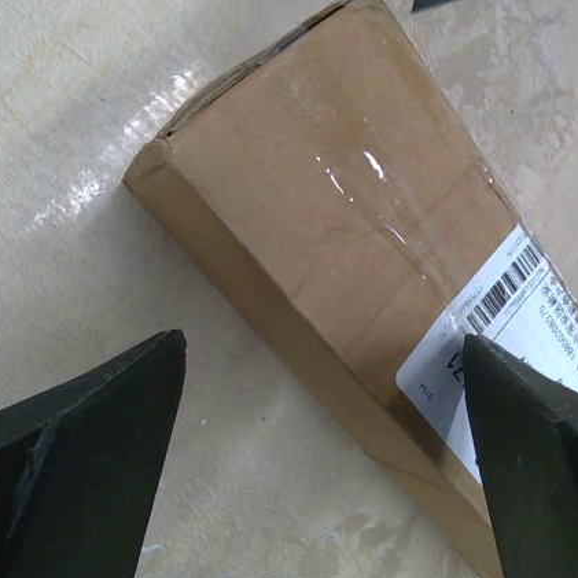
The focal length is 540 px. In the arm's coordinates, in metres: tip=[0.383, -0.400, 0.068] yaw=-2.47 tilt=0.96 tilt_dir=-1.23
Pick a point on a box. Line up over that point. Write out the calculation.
Box: pixel (321, 183)
Going straight down, the gripper lands at: (321, 345)
Error right in the picture: about -0.008 m
Error up in the picture: about 0.042 m
Picture right, in the arm's axes = (cos(yaw), sin(yaw)) = (cos(-2.47), sin(-2.47)) = (-0.783, -0.622)
Picture up, in the arm's axes = (-sin(yaw), cos(yaw)) = (0.622, -0.783)
Move = error right * picture right + error up * picture up = -0.008 * (-0.783, -0.622) + 0.042 * (0.622, -0.783) = (0.032, -0.028) m
New position = tip + move = (0.383, -0.400) + (0.032, -0.028) = (0.415, -0.428) m
Length of the move = sqrt(0.032^2 + (-0.028)^2) = 0.043 m
Already lined up (within 0.02 m)? 0.043 >= 0.02, so no
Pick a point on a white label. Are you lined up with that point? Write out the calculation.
White label: pixel (514, 304)
Going straight down, the gripper lands at: (321, 345)
Error right in the picture: about 0.057 m
Error up in the picture: about 0.011 m
Picture right, in the arm's axes = (cos(yaw), sin(yaw)) = (cos(-2.47), sin(-2.47)) = (-0.783, -0.622)
Picture up, in the arm's axes = (-sin(yaw), cos(yaw)) = (0.622, -0.783)
Move = error right * picture right + error up * picture up = 0.057 * (-0.783, -0.622) + 0.011 * (0.622, -0.783) = (-0.038, -0.044) m
New position = tip + move = (0.383, -0.400) + (-0.038, -0.044) = (0.345, -0.444) m
Length of the move = sqrt((-0.038)^2 + (-0.044)^2) = 0.058 m
Lined up (within 0.02 m)? 0.058 >= 0.02, so no
